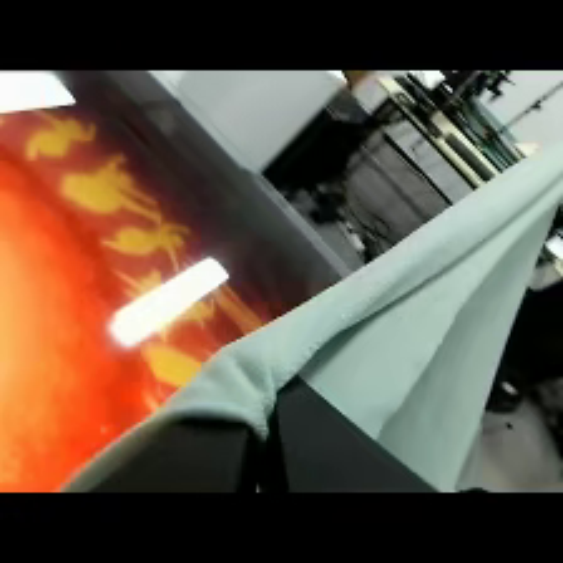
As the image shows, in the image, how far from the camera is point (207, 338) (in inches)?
31.69

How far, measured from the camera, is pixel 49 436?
57.2 centimetres

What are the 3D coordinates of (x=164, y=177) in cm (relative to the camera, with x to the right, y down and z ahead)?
(-15.5, -18.1, 95.7)

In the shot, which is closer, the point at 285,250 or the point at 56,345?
the point at 56,345

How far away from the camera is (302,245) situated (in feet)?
3.72

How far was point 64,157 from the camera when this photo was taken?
0.83m

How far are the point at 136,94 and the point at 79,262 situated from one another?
0.44 m

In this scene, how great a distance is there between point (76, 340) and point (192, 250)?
0.28 m

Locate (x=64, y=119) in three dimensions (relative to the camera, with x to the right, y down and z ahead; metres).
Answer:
(-0.287, -0.249, 0.872)

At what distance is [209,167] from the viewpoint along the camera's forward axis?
106.8 centimetres

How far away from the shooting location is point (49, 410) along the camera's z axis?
23.13 inches

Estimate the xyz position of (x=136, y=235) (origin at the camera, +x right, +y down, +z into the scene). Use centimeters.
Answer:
(-17.3, -7.7, 83.2)

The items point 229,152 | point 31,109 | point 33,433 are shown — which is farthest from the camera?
point 229,152

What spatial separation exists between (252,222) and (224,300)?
0.740ft

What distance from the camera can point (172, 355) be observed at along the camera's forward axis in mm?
743

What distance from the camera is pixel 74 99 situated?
36.03 inches

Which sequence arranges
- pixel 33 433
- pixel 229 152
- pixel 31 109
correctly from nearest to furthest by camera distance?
pixel 33 433
pixel 31 109
pixel 229 152

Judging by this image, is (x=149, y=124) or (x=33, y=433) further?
(x=149, y=124)

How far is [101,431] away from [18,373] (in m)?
0.10

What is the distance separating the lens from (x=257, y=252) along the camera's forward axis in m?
1.01

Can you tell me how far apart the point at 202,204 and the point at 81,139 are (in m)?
0.21

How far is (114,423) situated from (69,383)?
0.06 metres
